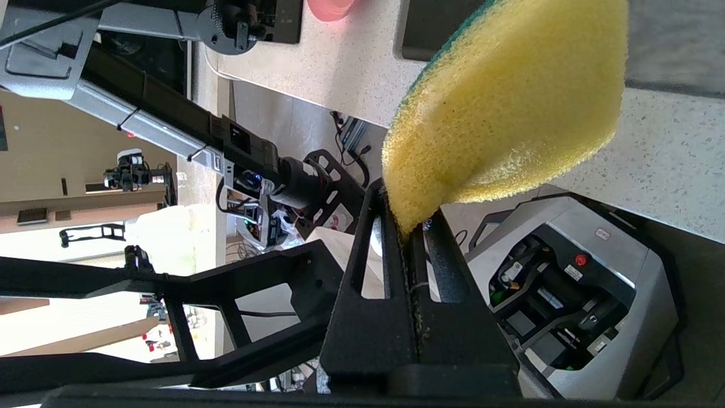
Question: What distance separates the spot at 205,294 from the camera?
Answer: about 298 mm

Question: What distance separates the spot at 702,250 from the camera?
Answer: about 867 mm

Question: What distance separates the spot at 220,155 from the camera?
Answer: about 518 mm

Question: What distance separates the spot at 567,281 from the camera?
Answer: about 980 mm

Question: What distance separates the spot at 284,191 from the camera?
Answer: about 636 mm

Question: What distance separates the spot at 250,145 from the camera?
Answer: about 563 mm

